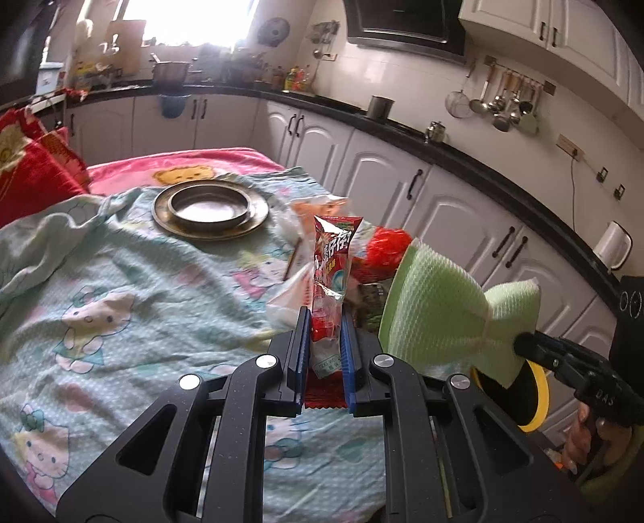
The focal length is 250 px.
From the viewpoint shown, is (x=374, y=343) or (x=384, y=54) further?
(x=384, y=54)

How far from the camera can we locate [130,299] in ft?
0.676

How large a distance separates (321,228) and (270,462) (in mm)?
181

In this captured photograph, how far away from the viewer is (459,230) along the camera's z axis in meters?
0.787

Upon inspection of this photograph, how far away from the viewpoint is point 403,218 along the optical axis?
94.5cm

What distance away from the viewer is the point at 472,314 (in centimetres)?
13.7

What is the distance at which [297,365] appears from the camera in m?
0.079

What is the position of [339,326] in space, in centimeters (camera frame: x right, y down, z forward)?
(0.8, 3.2, 10.7)

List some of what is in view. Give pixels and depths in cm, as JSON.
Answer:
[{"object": "red snack wrapper", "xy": [331, 282], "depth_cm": 11.8}]

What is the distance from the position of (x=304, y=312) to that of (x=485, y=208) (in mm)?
830

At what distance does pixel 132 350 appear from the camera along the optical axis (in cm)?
17.1

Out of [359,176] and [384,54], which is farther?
[384,54]

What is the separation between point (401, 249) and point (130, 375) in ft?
1.129

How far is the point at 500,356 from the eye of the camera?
13.1cm

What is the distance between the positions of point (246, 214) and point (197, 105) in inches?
50.63

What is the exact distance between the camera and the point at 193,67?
50.06 inches

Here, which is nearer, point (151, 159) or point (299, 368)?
point (299, 368)

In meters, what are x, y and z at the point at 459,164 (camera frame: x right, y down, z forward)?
(0.468, -0.313, 0.709)
